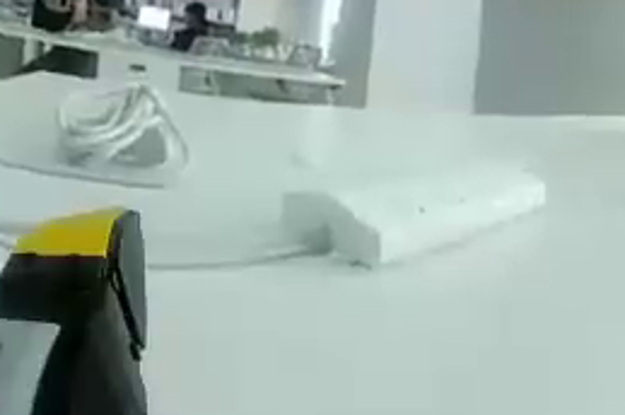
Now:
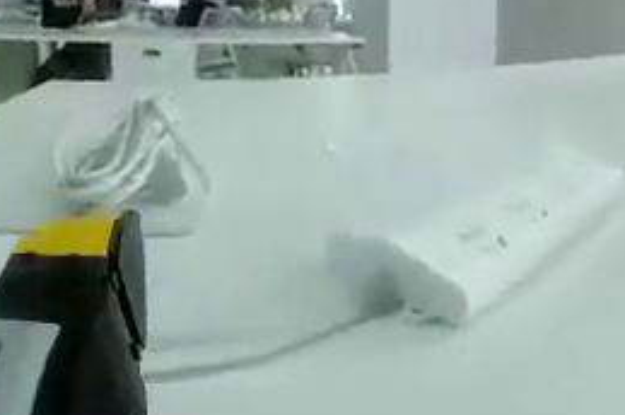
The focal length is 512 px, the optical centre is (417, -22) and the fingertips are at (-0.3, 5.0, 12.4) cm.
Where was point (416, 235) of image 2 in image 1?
[351, 195]
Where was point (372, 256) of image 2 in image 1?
[317, 211]
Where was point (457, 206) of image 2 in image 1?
[392, 184]
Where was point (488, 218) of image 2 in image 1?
[416, 195]
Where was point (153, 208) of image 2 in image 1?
[138, 170]
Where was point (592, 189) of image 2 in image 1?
[515, 191]
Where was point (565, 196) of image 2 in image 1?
[489, 192]
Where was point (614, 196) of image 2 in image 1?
[534, 201]
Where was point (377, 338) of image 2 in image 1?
[308, 267]
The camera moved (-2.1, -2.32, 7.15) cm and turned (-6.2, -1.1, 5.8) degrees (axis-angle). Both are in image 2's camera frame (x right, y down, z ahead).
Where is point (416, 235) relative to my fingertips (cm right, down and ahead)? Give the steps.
In image 1: (351, 195)
Lens distortion: significant, but it mostly cancels in the depth
With the camera's turn undone = (351, 195) rotated by (6.2, 1.1, -5.8) degrees = (382, 137)
Parallax in y = 137 - 235 = -98 px
Pixels from centre = 137 - (-22) = 159 px
Depth = (focal length * move down - pixels from centre * move ahead) / parallax = (512 * (-2.32) - 159 * 7.15) / (-98) = (-1187.84 - 1136.85) / (-98) = -2324.69 / (-98) = 23.7 cm
Right of the camera: about -0.1 cm
Down from the camera: about 13.0 cm
Offset = (right, down, depth) - fingertips = (-0.1, 13.0, 23.7) - (-0.3, 5.0, 12.4) = (0.2, 8.0, 11.3) cm
Between the fingers? no
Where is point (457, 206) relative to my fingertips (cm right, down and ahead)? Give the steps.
In image 1: (392, 184)
Lens distortion: significant, but it mostly cancels in the depth
With the camera's turn undone = (392, 184) rotated by (6.2, 1.1, -5.8) degrees = (420, 123)
Parallax in y = 123 - 206 = -83 px
Pixels from centre = 123 - (-22) = 145 px
Depth = (focal length * move down - pixels from centre * move ahead) / parallax = (512 * (-2.32) - 145 * 7.15) / (-83) = (-1187.84 - 1036.75) / (-83) = -2224.59 / (-83) = 26.8 cm
Right of the camera: about 2.3 cm
Down from the camera: about 12.9 cm
Offset = (right, down, depth) - fingertips = (2.3, 12.9, 26.8) - (-0.3, 5.0, 12.4) = (2.6, 7.9, 14.4) cm
Between the fingers? no
